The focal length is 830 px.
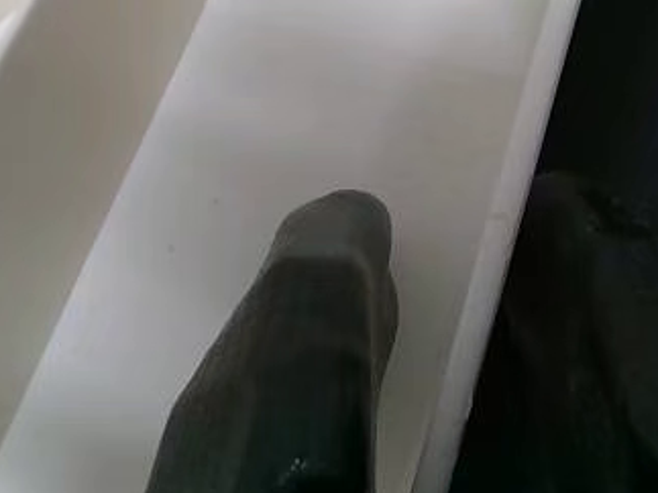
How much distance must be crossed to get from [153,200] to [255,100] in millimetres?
24

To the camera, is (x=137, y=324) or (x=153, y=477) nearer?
(x=153, y=477)

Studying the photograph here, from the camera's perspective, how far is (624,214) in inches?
3.05

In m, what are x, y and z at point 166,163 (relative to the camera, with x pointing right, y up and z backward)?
(-0.027, 0.014, -0.142)

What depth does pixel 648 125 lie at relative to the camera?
0.436 ft

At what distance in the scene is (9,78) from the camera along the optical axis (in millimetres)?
111

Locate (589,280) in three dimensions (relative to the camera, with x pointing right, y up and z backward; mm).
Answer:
(22, -3, -70)

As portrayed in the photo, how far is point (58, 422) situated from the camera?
0.130 metres

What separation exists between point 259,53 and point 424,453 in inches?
3.57

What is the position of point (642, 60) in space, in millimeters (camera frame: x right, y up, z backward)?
(52, 31, -134)

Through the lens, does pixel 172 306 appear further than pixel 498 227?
Yes

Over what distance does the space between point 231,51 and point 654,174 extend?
7.6cm

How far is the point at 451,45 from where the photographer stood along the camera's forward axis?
13.9 cm

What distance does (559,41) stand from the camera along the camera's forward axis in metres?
0.087

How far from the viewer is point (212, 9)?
0.153 metres

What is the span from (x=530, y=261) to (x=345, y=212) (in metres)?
0.023

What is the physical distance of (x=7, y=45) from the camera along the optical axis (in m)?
0.109

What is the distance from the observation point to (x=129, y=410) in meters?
0.127

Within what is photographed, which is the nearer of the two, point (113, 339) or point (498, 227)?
point (498, 227)

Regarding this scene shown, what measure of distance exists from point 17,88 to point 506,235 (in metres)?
0.071

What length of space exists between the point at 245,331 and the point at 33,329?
70mm
